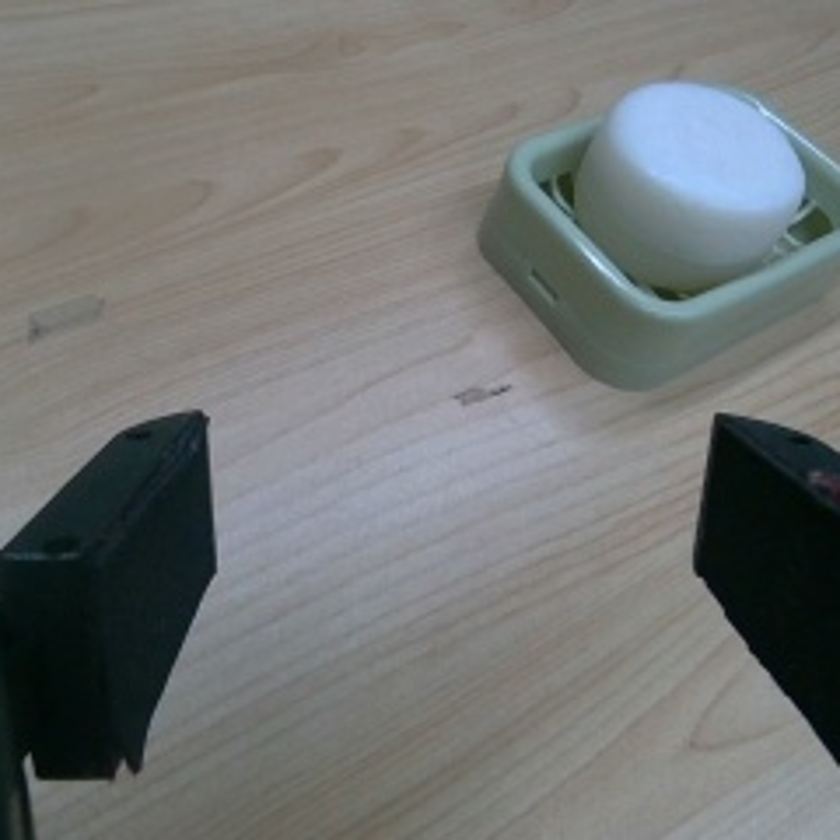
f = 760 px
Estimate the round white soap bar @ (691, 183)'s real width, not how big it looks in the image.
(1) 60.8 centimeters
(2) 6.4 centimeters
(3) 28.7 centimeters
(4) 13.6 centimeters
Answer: (2)
